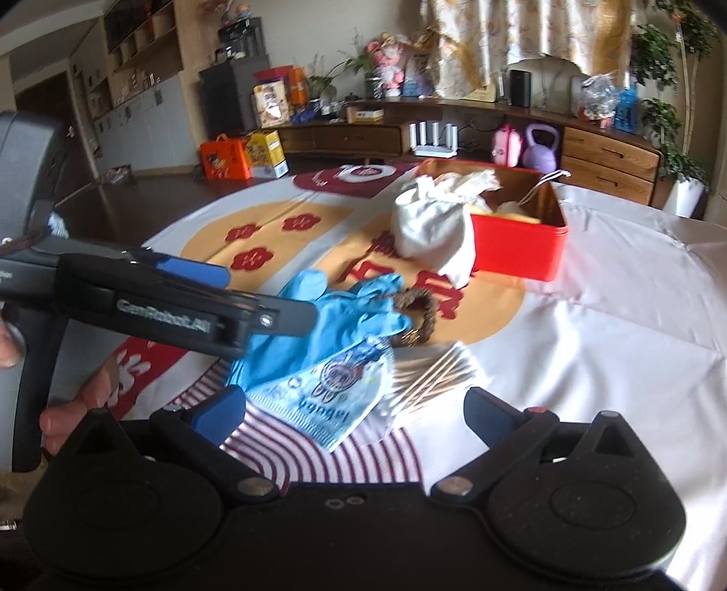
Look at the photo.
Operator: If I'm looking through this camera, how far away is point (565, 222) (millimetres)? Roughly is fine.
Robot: About 278 mm.
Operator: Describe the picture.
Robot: A gripper is held over a covered table with blue gloves, a printed packet, thin wooden sticks, a brown ring and a red box holding white cloth, with a wooden cabinet and plants behind.
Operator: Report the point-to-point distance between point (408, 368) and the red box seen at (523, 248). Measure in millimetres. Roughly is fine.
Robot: About 176 mm.
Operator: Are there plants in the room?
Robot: Yes, there are.
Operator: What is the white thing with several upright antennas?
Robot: It looks like a Wi-Fi router.
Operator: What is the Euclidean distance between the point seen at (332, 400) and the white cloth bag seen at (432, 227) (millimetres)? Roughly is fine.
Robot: About 192 mm.
